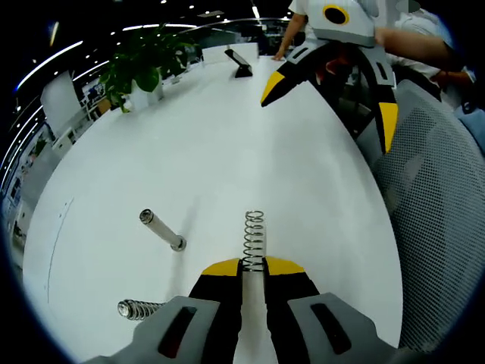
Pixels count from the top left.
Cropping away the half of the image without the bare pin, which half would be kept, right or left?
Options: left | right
left
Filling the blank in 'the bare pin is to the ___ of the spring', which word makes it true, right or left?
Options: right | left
left
